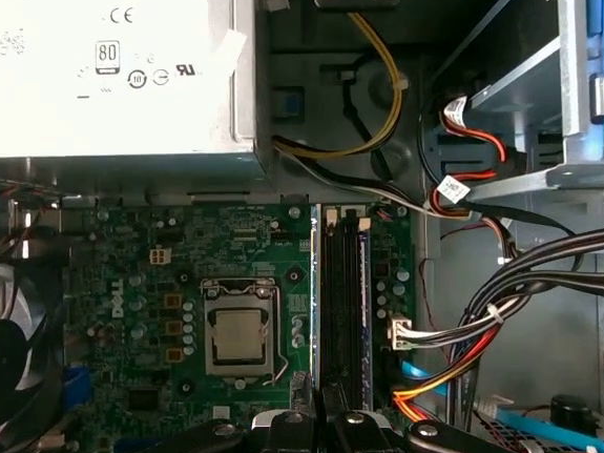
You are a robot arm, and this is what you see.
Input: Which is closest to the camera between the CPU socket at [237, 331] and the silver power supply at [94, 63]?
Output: That would be the silver power supply.
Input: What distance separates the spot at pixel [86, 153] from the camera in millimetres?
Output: Looks like 143 mm.
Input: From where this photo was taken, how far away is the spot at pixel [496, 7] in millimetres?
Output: Estimated at 199 mm.
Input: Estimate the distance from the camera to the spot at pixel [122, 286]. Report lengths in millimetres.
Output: Maybe 282 mm.
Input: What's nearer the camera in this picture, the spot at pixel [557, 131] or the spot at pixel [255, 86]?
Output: That's the spot at pixel [255, 86].
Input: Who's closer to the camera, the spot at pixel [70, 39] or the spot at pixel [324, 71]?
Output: The spot at pixel [70, 39] is nearer.
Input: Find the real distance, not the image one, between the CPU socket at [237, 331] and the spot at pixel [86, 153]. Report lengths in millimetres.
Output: Around 168 mm, point to point.
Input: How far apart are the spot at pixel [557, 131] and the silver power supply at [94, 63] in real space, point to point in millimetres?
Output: About 290 mm, straight-line.
